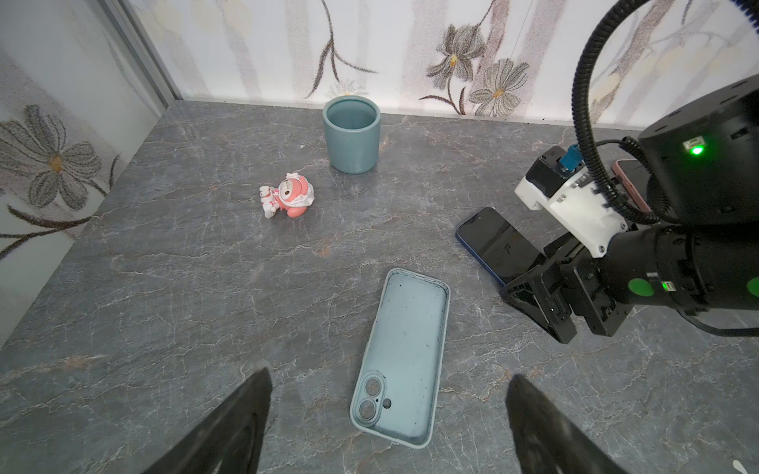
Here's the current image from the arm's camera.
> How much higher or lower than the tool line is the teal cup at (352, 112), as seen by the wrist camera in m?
I'd say 0.063 metres up.
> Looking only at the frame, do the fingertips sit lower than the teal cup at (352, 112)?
Yes.
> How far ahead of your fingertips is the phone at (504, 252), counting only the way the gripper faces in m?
Close to 0.228 metres.
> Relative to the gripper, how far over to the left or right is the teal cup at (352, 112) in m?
Roughly 0.046 metres to the left.
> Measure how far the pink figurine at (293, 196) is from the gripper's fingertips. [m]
Looks like 0.266 metres.
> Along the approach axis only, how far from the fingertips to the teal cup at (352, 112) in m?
Roughly 0.345 metres.
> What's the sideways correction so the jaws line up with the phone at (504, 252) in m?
Around 0.151 metres to the right.
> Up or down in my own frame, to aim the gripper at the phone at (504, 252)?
You'd move down.
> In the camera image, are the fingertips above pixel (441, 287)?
No.
